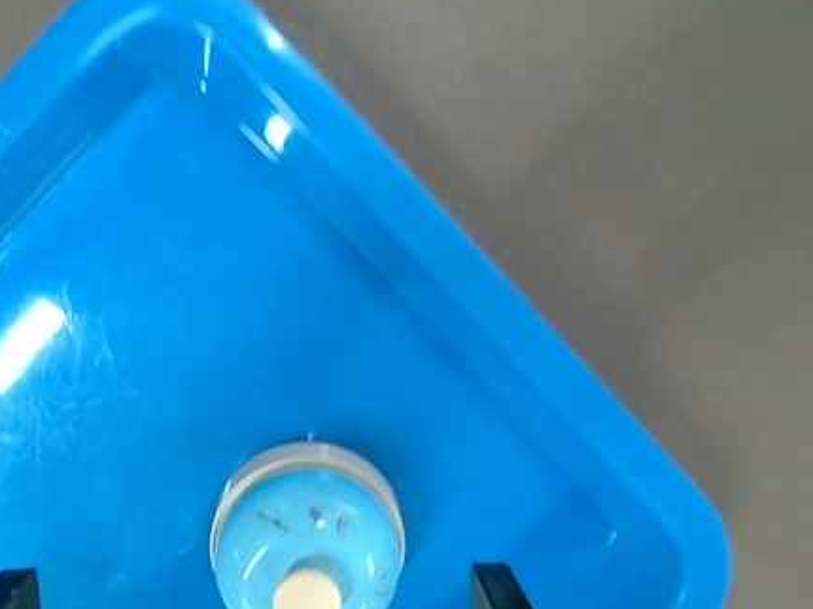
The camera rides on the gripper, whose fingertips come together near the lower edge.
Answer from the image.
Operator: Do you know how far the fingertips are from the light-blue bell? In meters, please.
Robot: 0.054 meters
